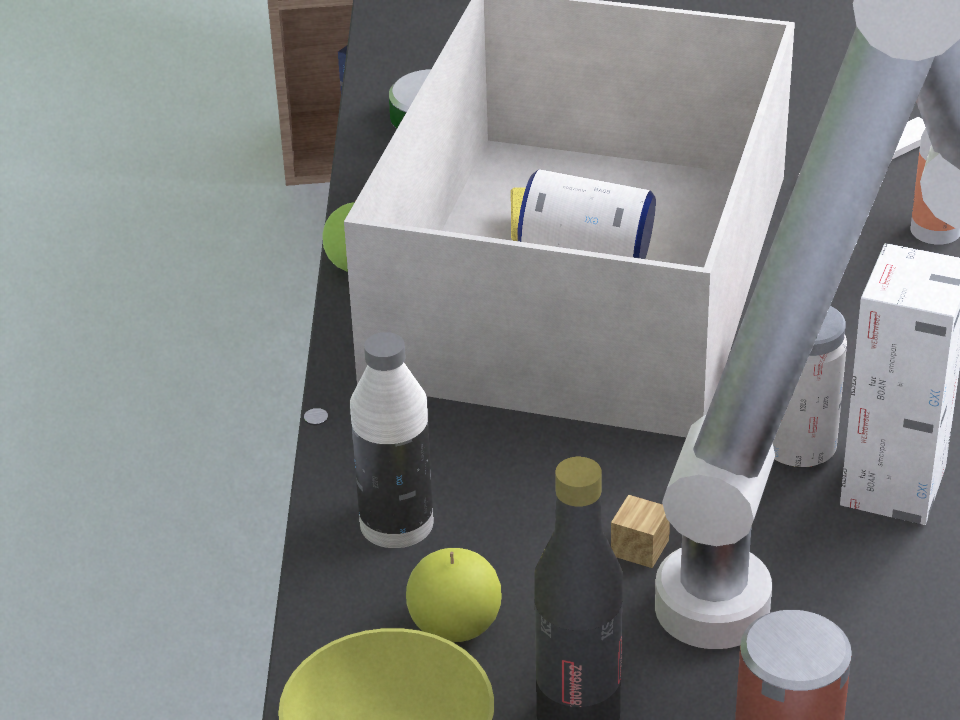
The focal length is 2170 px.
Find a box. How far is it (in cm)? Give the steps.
Pixel: (903, 384)
Edges: (891, 516), (918, 250)
Apparent size = √((918 − 891)² + (516 − 250)²) = 267 px
Real size ≈ 21.7 cm
Depth = focal length × real size ÷ apparent size = 2170 × 21.7 ÷ 267 = 176.4 cm
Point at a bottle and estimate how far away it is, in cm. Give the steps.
Pixel: (578, 605)
Edges: (535, 588), (622, 588)
Apparent size = 622 − 535 = 87 px
Real size ≈ 5.8 cm
Depth = focal length × real size ÷ apparent size = 2170 × 5.8 ÷ 87 = 144.7 cm
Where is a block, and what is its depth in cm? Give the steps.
Pixel: (639, 531)
Edges: (630, 561), (649, 501)
Apparent size = √((649 − 630)² + (561 − 501)²) = 63 px
Real size ≈ 4.9 cm
Depth = focal length × real size ÷ apparent size = 2170 × 4.9 ÷ 63 = 168.8 cm
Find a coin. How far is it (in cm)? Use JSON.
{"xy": [316, 416], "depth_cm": 182.7}
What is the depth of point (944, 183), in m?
1.42
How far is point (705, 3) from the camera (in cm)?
236.2
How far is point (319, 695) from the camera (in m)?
1.55
